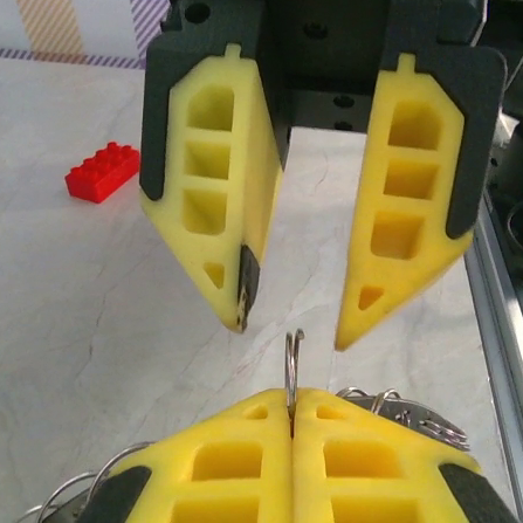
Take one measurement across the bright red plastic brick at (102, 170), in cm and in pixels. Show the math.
Real size ≈ 3.5 cm
Opposite edges: (93, 157), (116, 189)
Size in the image = √((116 − 93)² + (189 − 157)²) = 39 px
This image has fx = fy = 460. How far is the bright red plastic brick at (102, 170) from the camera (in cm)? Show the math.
Distance from the camera = focal length × real size ÷ size in the image = 460 × 3.5 ÷ 39 = 41.3 cm
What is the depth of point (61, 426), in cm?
23.6
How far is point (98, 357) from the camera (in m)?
0.27
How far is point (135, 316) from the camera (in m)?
0.29
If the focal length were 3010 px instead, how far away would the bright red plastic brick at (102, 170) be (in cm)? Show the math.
Distance from the camera = focal length × real size ÷ size in the image = 3010 × 3.5 ÷ 39 = 270.1 cm
